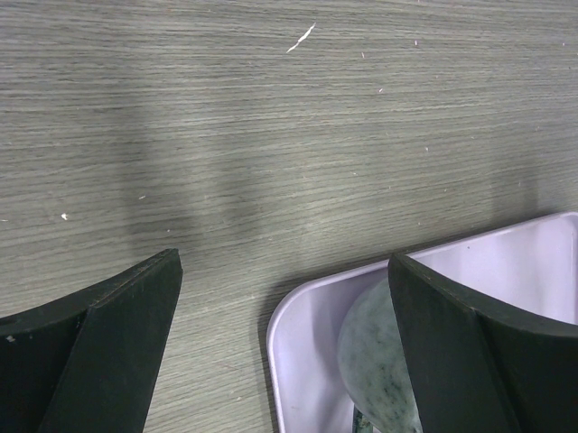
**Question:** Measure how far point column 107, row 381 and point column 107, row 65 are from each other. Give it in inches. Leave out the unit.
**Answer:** 5.8

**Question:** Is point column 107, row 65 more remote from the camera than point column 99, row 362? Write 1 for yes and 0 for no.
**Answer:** 1

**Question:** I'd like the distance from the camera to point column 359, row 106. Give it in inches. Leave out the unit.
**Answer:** 8.8

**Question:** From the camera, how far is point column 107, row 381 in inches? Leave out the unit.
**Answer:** 3.5

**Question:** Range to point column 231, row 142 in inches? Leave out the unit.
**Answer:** 7.7

